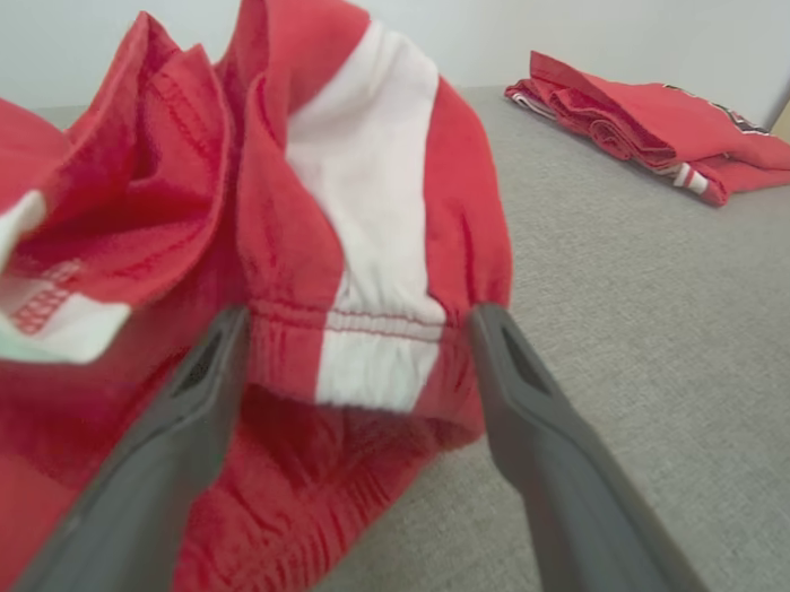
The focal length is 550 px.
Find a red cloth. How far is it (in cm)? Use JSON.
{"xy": [651, 122], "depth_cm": 35.8}
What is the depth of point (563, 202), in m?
0.299
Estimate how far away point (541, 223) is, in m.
0.276
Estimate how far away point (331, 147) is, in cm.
12.3
